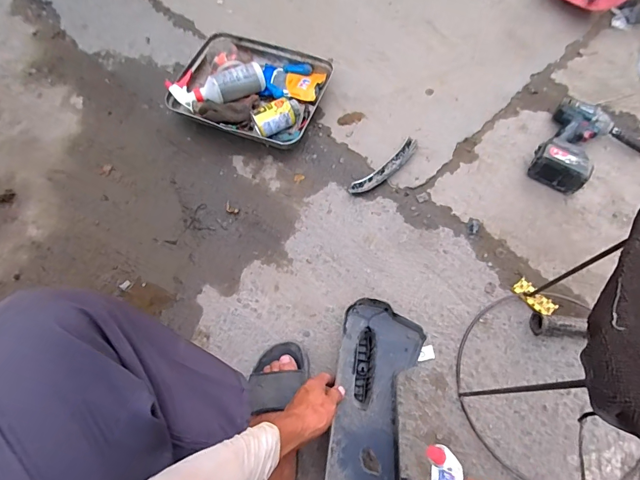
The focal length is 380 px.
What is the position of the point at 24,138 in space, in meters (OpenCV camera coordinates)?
(-0.754, -0.260, 1.004)

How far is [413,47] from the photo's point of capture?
40.71 inches

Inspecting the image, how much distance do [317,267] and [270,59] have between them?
57.6 cm

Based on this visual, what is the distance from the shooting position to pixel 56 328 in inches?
12.48

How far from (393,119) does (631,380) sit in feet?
2.558

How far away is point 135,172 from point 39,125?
1.059 ft

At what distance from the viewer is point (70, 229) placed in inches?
35.58

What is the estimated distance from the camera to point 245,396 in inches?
22.31

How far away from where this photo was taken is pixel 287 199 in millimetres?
886

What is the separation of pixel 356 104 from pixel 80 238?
732 mm

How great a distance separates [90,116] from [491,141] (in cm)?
103.4

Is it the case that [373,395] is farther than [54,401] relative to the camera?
Yes

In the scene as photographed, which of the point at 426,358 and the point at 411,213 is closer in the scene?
the point at 426,358

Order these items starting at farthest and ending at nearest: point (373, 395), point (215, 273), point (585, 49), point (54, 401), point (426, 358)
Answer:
point (585, 49)
point (215, 273)
point (426, 358)
point (373, 395)
point (54, 401)

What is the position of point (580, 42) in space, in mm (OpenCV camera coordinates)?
(700, -529, 1003)

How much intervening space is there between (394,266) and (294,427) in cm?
41.1

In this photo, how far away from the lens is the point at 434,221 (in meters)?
0.848

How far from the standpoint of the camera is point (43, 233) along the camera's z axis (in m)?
0.907

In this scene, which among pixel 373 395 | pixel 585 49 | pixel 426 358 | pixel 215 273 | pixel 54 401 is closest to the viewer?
pixel 54 401

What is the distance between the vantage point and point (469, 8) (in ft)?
3.527

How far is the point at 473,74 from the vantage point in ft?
3.260

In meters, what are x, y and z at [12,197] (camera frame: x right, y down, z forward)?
(-0.732, -0.102, 0.936)

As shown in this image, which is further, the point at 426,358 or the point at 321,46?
the point at 321,46
